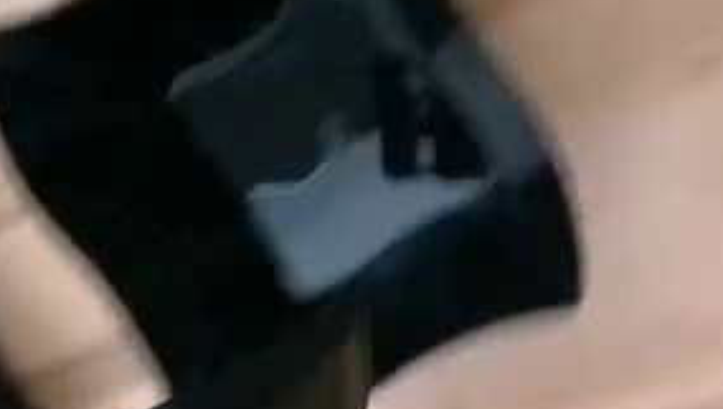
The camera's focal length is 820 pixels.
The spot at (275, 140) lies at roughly 17.3 cm from the camera.
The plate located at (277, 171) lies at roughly 17.4 cm from the camera.
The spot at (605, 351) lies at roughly 17.1 cm from the camera.
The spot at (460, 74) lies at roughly 15.8 cm from the camera.
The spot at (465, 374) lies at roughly 18.1 cm from the camera.
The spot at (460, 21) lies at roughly 15.8 cm from the camera.
